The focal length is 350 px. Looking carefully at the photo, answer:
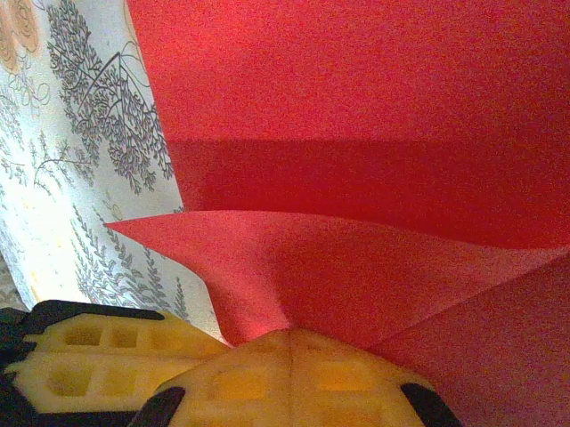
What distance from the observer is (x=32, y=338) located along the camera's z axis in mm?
96

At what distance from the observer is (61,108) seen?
150 mm

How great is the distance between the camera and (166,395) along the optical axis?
0.197 feet

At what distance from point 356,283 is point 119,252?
0.13 meters

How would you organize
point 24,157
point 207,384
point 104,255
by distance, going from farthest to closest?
point 24,157 → point 104,255 → point 207,384

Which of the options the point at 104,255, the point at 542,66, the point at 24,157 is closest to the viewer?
the point at 542,66

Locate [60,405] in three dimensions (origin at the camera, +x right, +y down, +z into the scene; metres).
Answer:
(-0.052, 0.044, 0.079)

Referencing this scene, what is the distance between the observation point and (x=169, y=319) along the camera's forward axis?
0.12 m

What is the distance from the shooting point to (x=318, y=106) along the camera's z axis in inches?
2.48

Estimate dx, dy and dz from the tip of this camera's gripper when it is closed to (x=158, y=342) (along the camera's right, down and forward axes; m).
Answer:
(-0.042, 0.006, 0.018)

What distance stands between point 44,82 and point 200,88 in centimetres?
11.5

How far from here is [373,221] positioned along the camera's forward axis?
63 mm

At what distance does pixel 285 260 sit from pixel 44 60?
0.14 meters

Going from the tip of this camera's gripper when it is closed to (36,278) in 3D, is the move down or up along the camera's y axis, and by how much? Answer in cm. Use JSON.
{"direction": "down", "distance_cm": 3.3}

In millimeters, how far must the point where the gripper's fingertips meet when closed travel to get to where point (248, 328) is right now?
19

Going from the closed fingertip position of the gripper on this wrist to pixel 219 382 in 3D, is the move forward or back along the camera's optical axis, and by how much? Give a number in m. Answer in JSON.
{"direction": "back", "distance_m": 0.025}

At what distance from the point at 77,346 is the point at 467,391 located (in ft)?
0.33

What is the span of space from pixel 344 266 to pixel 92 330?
3.37 inches

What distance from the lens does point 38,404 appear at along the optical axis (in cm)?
7.8

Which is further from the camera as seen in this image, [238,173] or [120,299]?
[120,299]

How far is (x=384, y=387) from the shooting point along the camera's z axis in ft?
0.20

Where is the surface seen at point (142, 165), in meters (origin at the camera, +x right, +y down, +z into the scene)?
(-0.049, -0.016, 0.117)

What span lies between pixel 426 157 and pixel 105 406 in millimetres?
89

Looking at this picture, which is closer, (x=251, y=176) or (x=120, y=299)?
(x=251, y=176)

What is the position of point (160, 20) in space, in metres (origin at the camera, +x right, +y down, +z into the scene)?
(-0.031, -0.047, 0.085)

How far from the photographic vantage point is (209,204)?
0.321 ft
